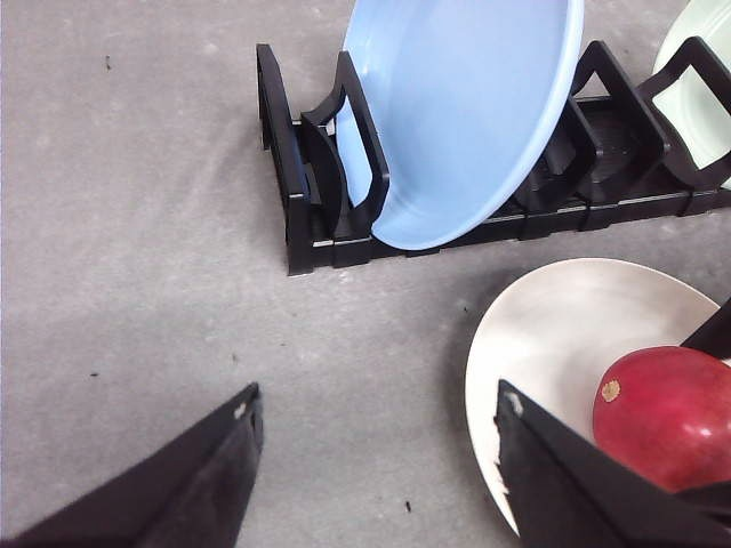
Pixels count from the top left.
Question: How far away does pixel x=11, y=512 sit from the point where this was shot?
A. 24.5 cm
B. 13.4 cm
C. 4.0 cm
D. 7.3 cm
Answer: A

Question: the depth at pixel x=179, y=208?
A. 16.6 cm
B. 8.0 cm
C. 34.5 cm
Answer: C

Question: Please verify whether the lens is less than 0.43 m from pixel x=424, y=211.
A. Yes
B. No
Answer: A

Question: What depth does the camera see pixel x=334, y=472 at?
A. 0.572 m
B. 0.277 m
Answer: B

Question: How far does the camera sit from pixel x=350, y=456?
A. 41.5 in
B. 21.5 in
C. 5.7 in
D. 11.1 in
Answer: D

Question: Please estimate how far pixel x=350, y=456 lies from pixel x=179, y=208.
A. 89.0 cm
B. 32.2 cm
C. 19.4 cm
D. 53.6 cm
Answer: C

